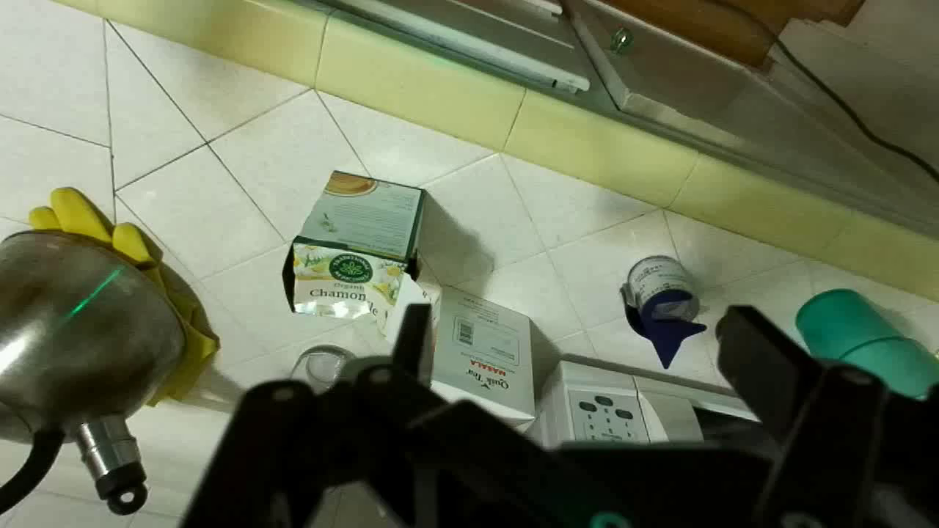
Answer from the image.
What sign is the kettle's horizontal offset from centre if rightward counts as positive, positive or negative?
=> negative
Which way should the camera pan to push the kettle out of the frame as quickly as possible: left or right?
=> right
